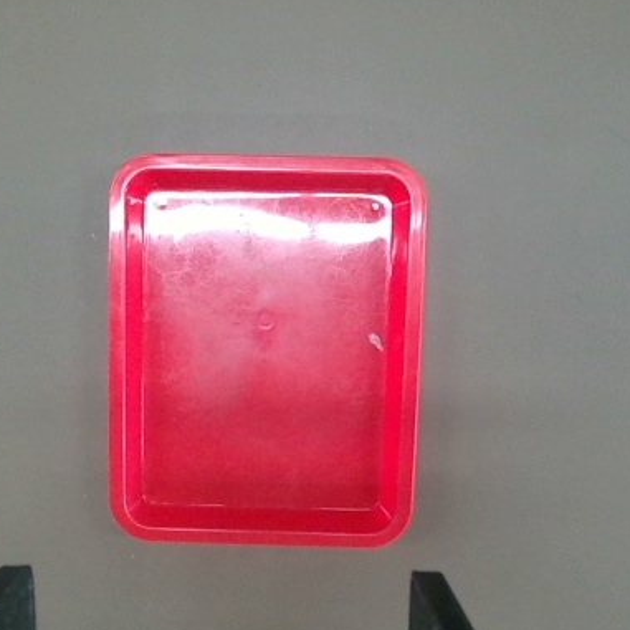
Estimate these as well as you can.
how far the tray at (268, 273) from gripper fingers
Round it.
It measures 42 cm.
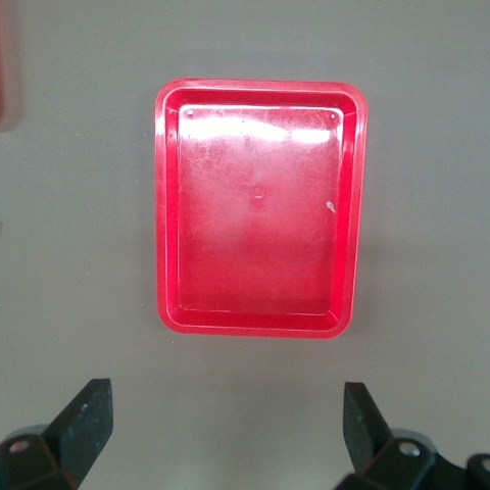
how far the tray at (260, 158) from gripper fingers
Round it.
It measures 40 cm.
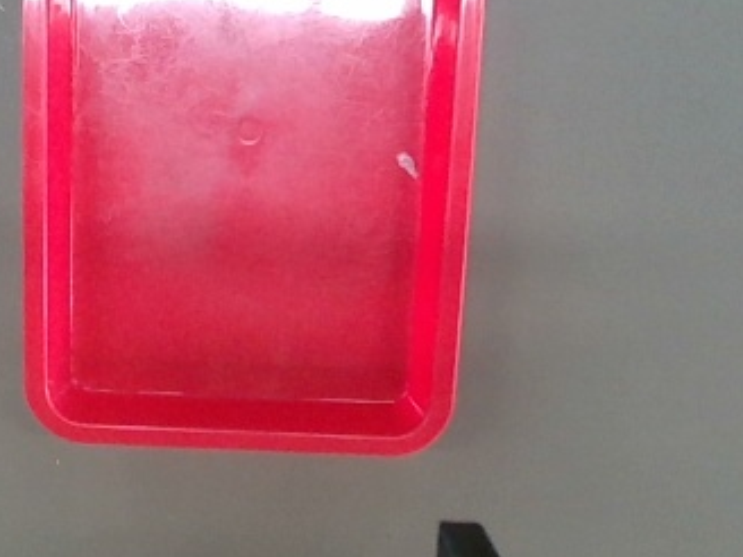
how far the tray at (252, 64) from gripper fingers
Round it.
It measures 40 cm.
